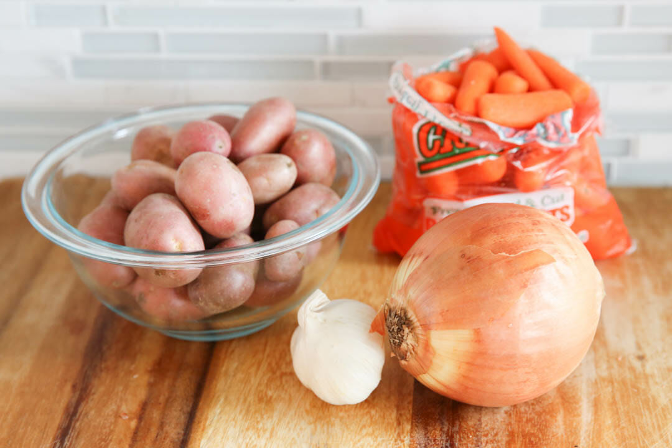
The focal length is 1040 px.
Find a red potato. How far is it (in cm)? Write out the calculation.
Position in the image: (163, 236)
Edges: (149, 195), (181, 285)
Span in pixels = √((181 - 149)² + (285 - 195)²) = 96 px
Physical span ≈ 5.6 cm
Distance from the camera = focal length · physical span / span in pixels = 1040 · 5.6 / 96 = 60.7 cm
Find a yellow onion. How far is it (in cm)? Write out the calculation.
Position in the image: (494, 304)
Edges: (391, 343), (595, 268)
Span in pixels = √((595 - 391)² + (343 - 268)²) = 217 px
Physical span ≈ 11.8 cm
Distance from the camera = focal length · physical span / span in pixels = 1040 · 11.8 / 217 = 56.6 cm
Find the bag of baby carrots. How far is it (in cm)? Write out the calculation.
Position in the image: (496, 145)
Edges: (394, 126), (602, 166)
Span in pixels = √((602 - 394)² + (166 - 126)²) = 212 px
Physical span ≈ 14.1 cm
Distance from the camera = focal length · physical span / span in pixels = 1040 · 14.1 / 212 = 69.2 cm
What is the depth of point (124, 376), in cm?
64.1
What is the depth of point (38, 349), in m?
0.67
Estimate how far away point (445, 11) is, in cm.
76.2
